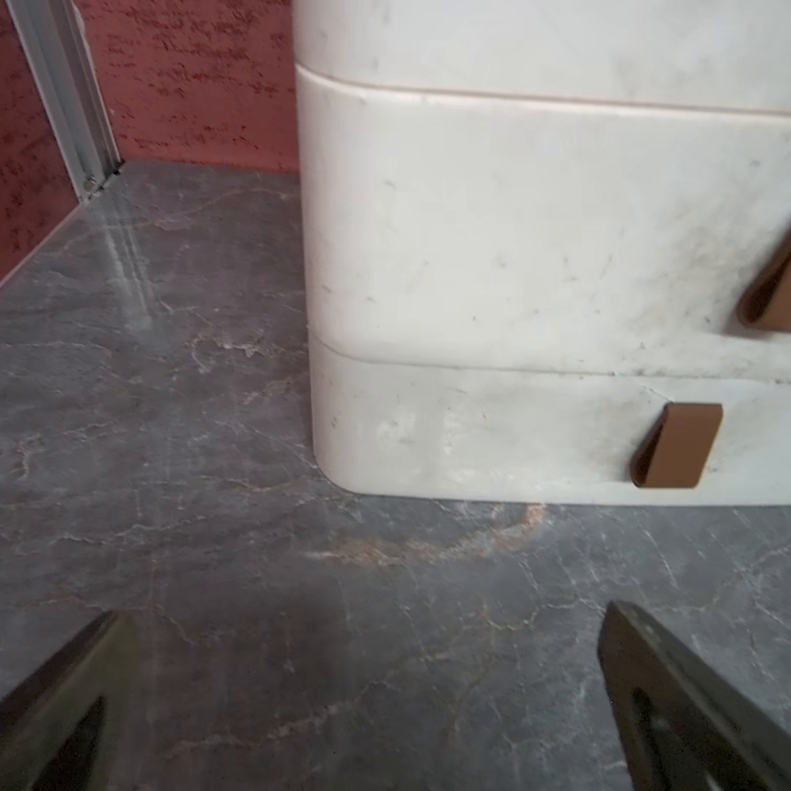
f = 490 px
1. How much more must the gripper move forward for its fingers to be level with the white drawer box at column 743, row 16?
5.0 cm
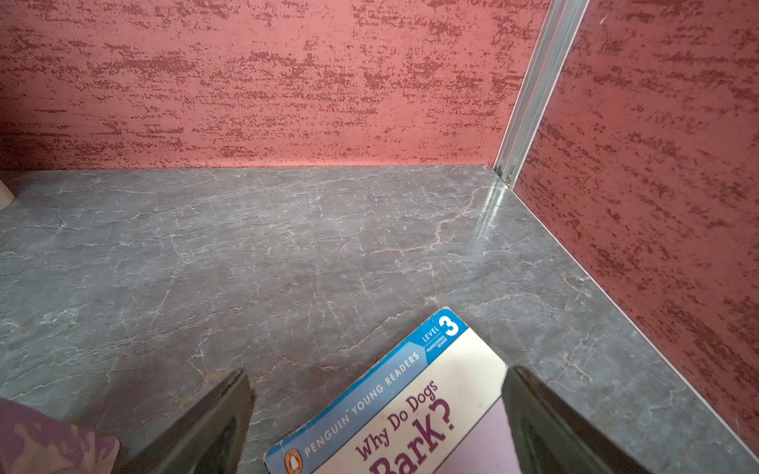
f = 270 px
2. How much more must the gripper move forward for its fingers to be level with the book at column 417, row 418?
3.8 cm
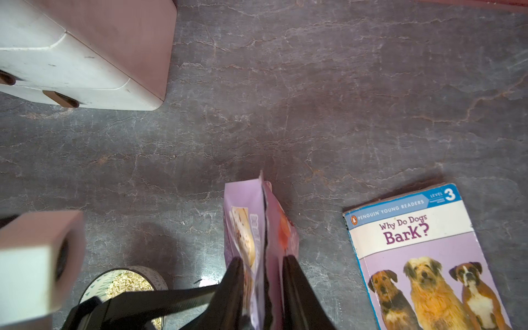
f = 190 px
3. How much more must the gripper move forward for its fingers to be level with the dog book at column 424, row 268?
10.7 cm
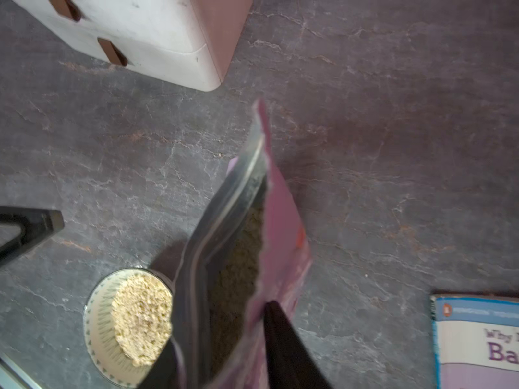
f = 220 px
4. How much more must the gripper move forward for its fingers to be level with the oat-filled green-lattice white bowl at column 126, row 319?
9.4 cm
